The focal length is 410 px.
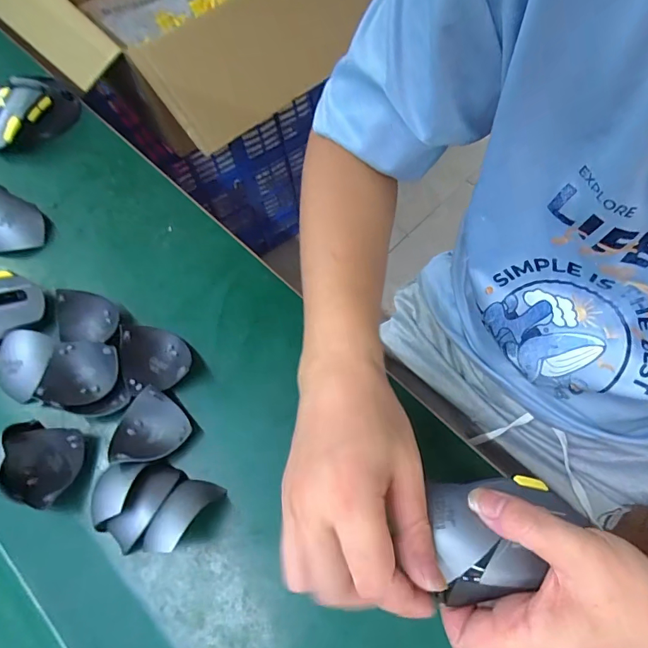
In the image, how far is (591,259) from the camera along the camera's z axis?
276 mm

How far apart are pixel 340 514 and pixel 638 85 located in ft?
0.85

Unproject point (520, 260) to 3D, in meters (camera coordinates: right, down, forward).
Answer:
(0.163, -0.052, 0.323)

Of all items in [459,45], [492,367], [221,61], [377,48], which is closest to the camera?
[459,45]

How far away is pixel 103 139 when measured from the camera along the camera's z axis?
20.69 inches

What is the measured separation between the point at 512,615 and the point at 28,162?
63.2cm

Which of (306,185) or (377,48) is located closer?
(377,48)

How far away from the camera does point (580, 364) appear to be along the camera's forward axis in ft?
1.06

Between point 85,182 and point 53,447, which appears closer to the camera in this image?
point 53,447

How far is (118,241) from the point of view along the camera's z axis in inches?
18.08

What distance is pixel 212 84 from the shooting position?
732mm

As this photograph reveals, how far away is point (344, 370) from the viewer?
257 mm

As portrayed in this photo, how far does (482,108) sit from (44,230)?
1.448 feet

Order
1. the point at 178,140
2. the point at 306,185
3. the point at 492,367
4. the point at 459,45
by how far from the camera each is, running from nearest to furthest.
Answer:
the point at 459,45 < the point at 306,185 < the point at 492,367 < the point at 178,140

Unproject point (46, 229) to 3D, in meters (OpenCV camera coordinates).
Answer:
(-0.287, -0.097, 0.469)

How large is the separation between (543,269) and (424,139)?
0.14 metres

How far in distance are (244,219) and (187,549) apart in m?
0.95

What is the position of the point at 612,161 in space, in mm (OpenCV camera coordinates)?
(167, -93, 223)

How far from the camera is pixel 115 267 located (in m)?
0.45

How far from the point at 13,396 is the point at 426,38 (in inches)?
16.50

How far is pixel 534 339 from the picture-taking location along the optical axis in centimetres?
34.7

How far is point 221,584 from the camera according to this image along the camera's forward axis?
0.994 ft

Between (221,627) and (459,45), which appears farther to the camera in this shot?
(221,627)
